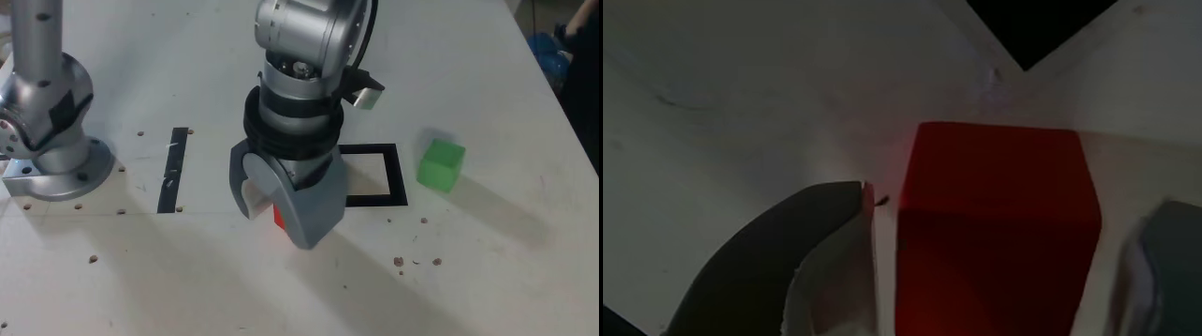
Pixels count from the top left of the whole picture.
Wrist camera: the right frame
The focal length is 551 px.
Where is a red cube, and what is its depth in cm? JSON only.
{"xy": [992, 239], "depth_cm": 10.7}
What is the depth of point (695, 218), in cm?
17.5
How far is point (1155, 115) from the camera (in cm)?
13.0
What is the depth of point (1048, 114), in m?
0.135
